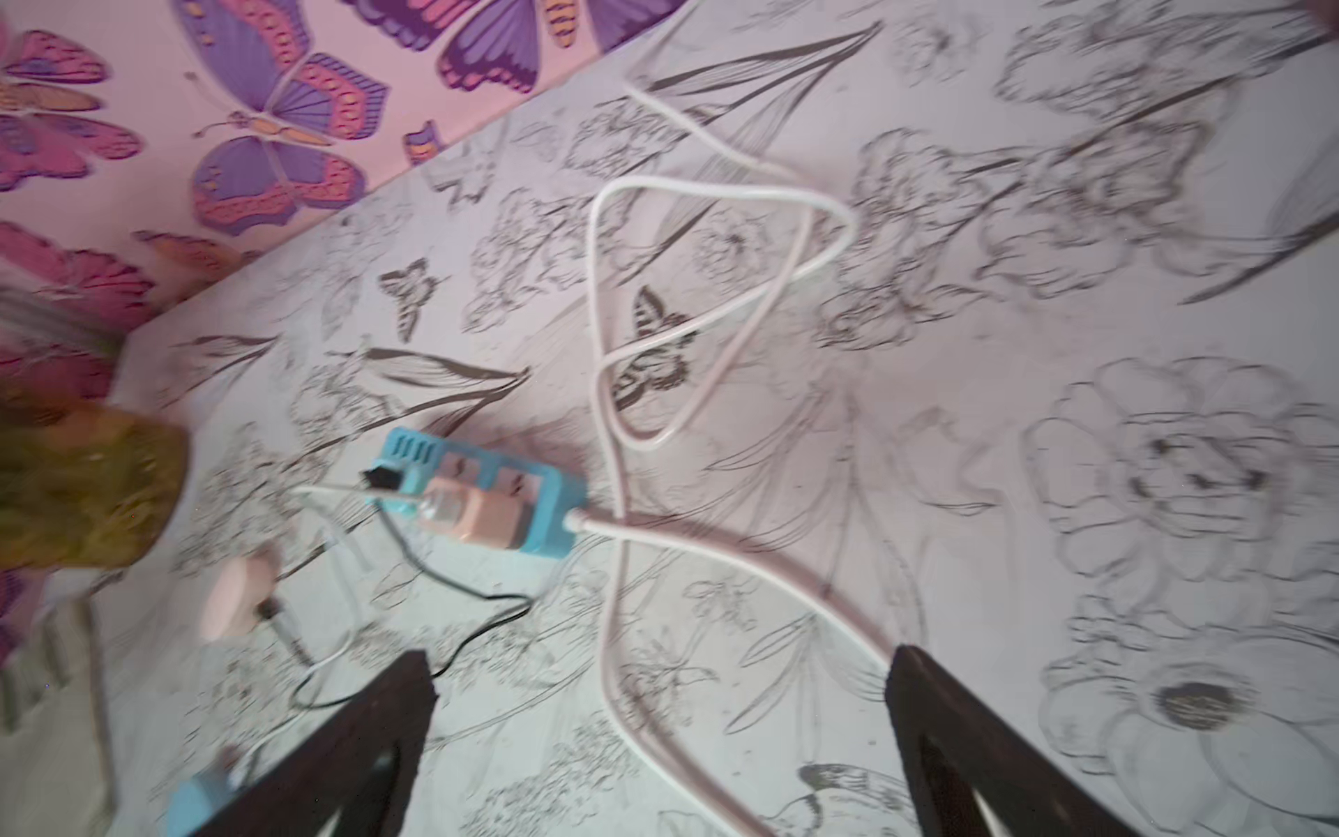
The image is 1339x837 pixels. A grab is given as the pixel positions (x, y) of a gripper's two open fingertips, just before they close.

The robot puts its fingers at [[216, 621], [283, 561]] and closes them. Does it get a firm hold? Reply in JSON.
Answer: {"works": true}

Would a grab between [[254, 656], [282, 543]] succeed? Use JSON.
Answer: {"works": false, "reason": "slips"}

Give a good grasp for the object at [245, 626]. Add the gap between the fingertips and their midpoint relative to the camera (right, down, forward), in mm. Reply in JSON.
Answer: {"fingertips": [[236, 654], [264, 545]], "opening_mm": 79, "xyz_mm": [-333, 143, 384]}

